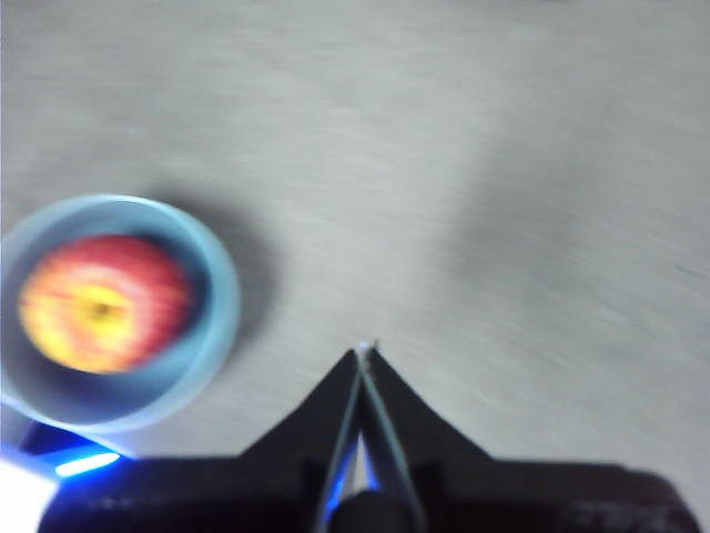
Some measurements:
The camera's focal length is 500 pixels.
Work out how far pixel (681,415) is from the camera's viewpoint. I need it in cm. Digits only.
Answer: 33.9
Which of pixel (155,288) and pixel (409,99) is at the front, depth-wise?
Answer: pixel (155,288)
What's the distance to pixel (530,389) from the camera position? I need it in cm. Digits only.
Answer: 33.0
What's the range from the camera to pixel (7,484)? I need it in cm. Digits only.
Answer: 26.9
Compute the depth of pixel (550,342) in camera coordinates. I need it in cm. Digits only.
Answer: 33.7
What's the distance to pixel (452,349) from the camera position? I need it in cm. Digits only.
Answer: 32.9
